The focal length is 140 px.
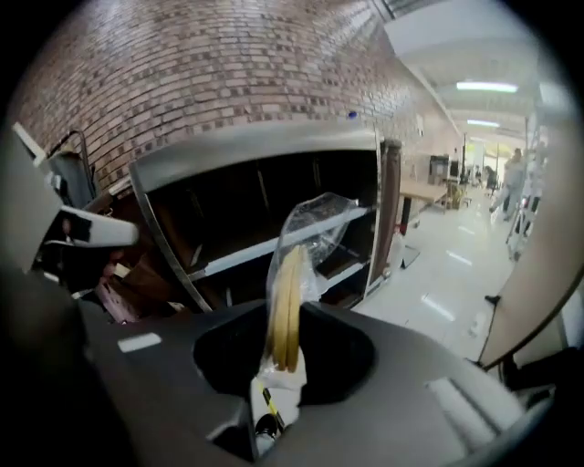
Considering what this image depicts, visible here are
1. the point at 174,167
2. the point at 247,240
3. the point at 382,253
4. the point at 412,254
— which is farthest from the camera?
the point at 412,254

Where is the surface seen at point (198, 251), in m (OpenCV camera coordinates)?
(-0.336, 0.068, 0.441)

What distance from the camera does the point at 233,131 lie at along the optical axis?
9.54 inches

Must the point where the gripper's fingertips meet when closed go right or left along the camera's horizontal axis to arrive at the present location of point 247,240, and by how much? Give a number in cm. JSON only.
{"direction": "left", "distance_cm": 13.9}

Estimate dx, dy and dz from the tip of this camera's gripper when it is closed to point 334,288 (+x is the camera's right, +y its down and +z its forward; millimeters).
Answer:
(304, 337, 792)

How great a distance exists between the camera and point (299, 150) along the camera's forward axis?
31.7 cm

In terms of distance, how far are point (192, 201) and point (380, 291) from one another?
1.416m

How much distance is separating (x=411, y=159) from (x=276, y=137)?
2170mm

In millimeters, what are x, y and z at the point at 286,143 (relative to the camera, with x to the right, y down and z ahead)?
(-13, -214, 298)

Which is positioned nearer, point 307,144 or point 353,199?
point 307,144

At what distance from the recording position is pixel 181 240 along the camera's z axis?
35.8cm

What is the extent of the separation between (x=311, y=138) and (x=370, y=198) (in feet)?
1.269

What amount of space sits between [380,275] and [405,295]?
32.9cm

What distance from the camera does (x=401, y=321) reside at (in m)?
0.721

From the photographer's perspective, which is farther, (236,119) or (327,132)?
(236,119)

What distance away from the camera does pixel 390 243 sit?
782 mm

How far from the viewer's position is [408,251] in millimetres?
1275

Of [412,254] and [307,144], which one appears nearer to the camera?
[307,144]

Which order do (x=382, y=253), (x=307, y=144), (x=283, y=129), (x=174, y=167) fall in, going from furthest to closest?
(x=382, y=253)
(x=307, y=144)
(x=283, y=129)
(x=174, y=167)

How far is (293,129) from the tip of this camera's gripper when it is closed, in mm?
357

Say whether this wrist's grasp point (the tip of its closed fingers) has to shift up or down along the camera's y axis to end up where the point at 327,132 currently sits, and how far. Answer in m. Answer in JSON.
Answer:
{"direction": "up", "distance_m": 0.332}

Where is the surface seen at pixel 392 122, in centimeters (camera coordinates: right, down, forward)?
(110.3, -120.0, 106.3)

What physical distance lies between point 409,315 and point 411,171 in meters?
1.849

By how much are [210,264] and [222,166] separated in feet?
0.860

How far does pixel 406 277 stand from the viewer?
1.025 meters

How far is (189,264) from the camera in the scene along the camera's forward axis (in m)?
0.355

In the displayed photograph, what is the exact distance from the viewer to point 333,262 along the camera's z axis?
0.728 metres
